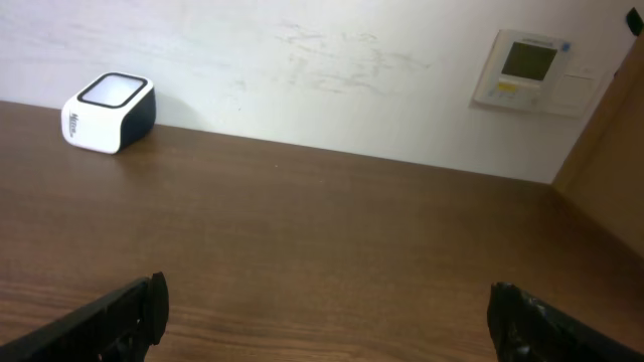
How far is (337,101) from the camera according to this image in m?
0.597

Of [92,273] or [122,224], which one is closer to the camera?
[92,273]

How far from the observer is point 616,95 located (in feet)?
1.906

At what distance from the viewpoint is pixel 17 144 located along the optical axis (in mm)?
462

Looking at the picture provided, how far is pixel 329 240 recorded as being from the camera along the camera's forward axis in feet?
1.302

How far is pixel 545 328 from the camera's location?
7.0 centimetres

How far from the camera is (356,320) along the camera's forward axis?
0.992ft

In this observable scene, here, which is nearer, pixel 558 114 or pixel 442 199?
pixel 442 199

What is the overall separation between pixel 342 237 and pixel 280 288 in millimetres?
116

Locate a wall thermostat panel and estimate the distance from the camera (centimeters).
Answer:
[532, 68], 57.4 centimeters

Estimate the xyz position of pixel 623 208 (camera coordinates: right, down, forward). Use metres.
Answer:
(0.513, 0.049, 0.546)

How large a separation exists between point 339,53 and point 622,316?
521 mm

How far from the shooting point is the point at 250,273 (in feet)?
1.082

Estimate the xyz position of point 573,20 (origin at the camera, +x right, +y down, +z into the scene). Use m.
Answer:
(0.423, -0.265, 0.538)

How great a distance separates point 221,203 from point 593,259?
53.2cm

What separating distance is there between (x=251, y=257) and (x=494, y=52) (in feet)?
1.725

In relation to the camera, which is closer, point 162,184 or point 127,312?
point 127,312

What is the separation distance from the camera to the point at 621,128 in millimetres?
567
